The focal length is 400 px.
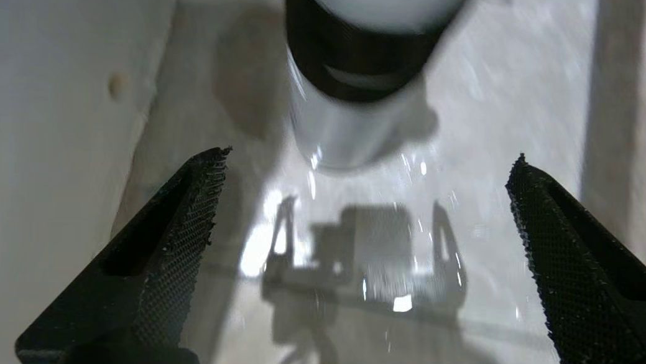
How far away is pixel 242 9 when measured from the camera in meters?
0.237

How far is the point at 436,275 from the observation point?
226 millimetres

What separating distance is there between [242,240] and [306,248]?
0.118ft

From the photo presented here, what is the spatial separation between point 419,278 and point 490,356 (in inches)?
2.42

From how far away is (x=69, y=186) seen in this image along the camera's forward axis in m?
0.187

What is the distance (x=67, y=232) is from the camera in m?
0.192

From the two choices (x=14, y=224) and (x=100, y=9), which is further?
(x=100, y=9)

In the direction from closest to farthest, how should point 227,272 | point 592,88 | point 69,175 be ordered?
1. point 69,175
2. point 227,272
3. point 592,88

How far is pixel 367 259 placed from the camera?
0.735 ft

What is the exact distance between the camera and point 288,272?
0.220 meters

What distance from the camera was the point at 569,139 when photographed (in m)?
0.244

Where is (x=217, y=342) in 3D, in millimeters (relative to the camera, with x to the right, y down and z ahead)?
(-57, 86, 212)

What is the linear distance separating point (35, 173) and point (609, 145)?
307 mm

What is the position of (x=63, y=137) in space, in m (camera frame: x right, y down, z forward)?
(-0.118, -0.020, 0.180)

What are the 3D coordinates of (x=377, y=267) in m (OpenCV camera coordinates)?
(0.030, 0.048, 0.224)

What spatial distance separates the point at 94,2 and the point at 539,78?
25.1cm

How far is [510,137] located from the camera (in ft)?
0.791

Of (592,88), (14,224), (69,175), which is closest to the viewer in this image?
(14,224)

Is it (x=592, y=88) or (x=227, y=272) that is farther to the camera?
(x=592, y=88)

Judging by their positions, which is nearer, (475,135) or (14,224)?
(14,224)

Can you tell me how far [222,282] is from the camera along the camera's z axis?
0.216 meters

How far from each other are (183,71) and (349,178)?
0.113 meters

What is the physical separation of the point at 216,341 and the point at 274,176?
0.094 metres
